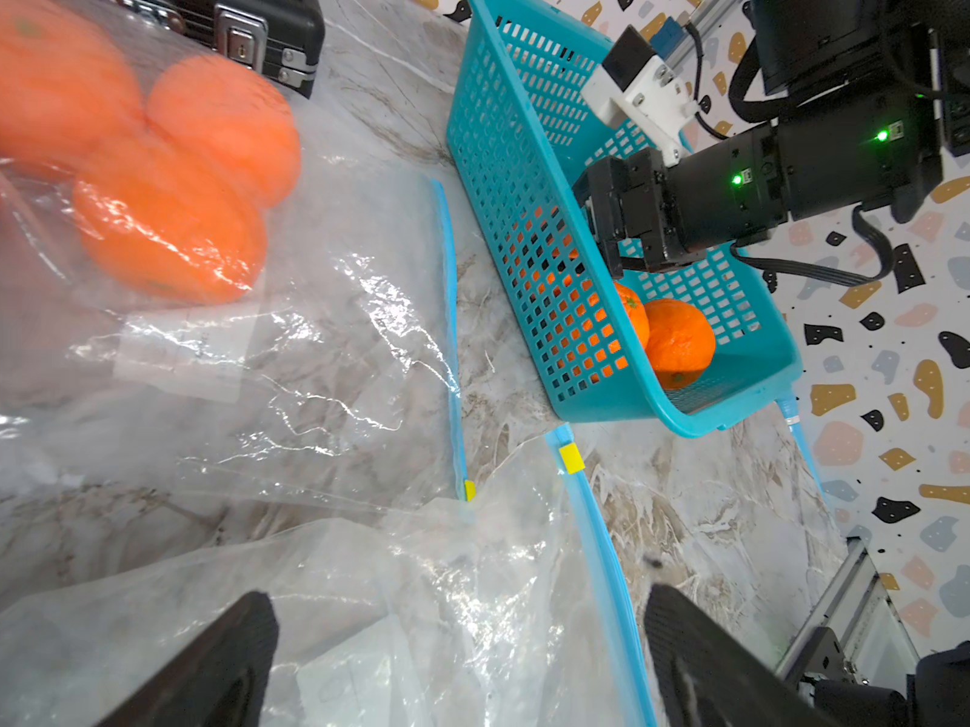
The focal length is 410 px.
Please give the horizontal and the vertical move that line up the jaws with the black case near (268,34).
115 millimetres left, then 150 millimetres up.
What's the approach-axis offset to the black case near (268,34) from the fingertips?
Roughly 243 millimetres.
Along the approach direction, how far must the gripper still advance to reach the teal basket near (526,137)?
Roughly 256 millimetres.
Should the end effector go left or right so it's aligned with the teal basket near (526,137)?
Right.
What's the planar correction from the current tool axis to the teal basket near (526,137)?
45 millimetres right, then 100 millimetres up.
